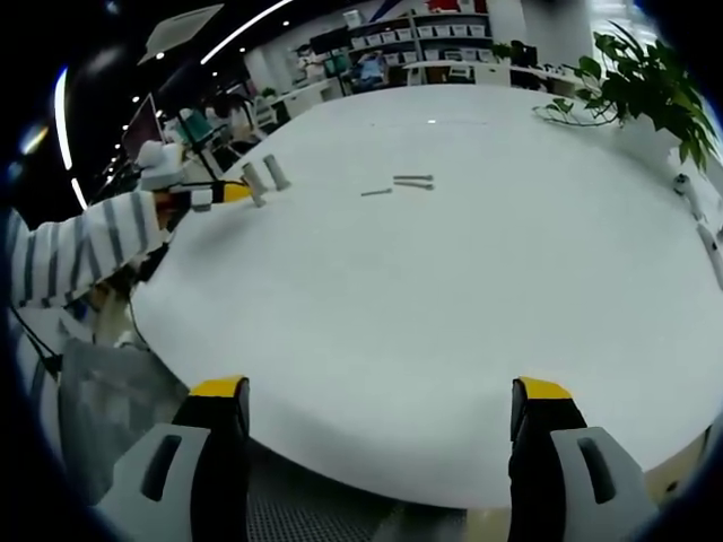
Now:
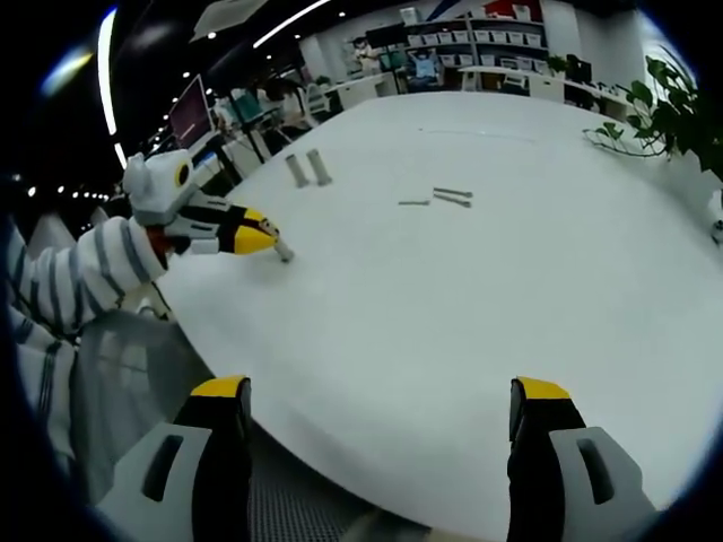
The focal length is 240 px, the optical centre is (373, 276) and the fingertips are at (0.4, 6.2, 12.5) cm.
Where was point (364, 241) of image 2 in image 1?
[332, 235]
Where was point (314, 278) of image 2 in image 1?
[287, 279]
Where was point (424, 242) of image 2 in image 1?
[392, 228]
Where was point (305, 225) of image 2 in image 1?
[270, 229]
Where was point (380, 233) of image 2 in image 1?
[347, 226]
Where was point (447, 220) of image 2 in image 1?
[412, 206]
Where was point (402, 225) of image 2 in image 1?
[368, 217]
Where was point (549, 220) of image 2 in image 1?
[512, 193]
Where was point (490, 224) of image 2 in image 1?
[455, 205]
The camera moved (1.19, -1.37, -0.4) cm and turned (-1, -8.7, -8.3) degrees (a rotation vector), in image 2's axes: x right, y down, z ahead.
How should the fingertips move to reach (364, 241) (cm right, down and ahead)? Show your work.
Match in image 1: (332, 235)
Lens distortion: small
Corrected for the turn = (332, 235) rotated by (1, 8.7, 8.3) degrees = (375, 228)
Disparity in y = 228 - 241 = -13 px
Pixels from centre = 228 - 276 = -48 px
Depth = (focal length * move down - pixels from centre * move ahead) / disparity = (240 * (-1.37) - (-48) * (-0.4)) / (-13) = (-328.8 - 19.2) / (-13) = -348 / (-13) = 26.8 cm
Right of the camera = (x - centre x) * depth / focal length = (364 - 373) * 26.8 / 240 = -1.0 cm
Down from the camera = (y - centre y) * depth / focal length = (241 - 276) * 26.8 / 240 = -3.9 cm
From the fingertips = (right, down, depth) - fingertips = (-1.0, -3.9, 26.8) - (0.4, 6.2, 12.5) = (-1.4, -10.1, 14.3) cm
If I closed now, would that point be between the fingertips? no
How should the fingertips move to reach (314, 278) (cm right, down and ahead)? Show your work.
Match in image 1: (287, 279)
Lens distortion: too large to triangulate
Depth ≈ 25.0 cm
Right of the camera = (x - centre x) * depth / focal length = (314 - 373) * 25.0 / 240 = -6.1 cm
Down from the camera = (y - centre y) * depth / focal length = (278 - 276) * 25.0 / 240 = 0.2 cm
From the fingertips = (right, down, depth) - fingertips = (-6.1, 0.2, 25.0) - (0.4, 6.2, 12.5) = (-6.5, -6.0, 12.5) cm
If I closed now, would that point be between the fingertips? no
